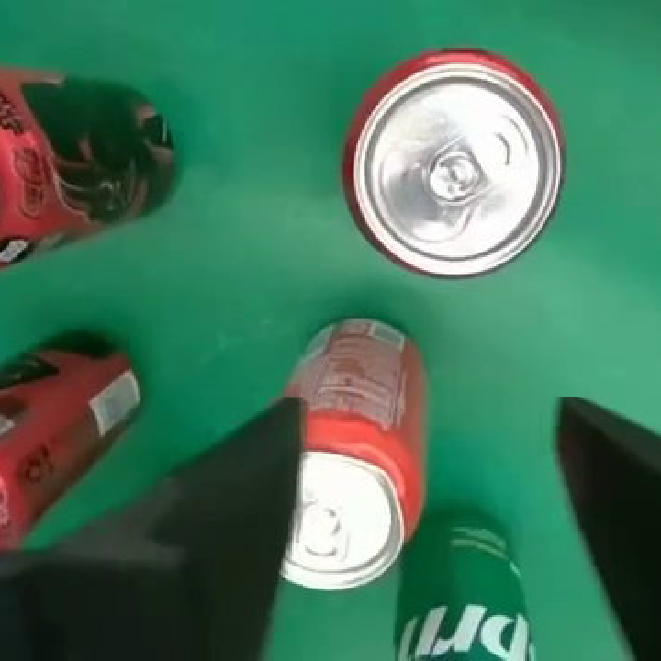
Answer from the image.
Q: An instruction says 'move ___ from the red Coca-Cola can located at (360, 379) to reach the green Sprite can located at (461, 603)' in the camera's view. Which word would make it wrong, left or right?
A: left
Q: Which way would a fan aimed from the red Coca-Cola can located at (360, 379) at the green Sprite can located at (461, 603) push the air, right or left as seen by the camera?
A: right
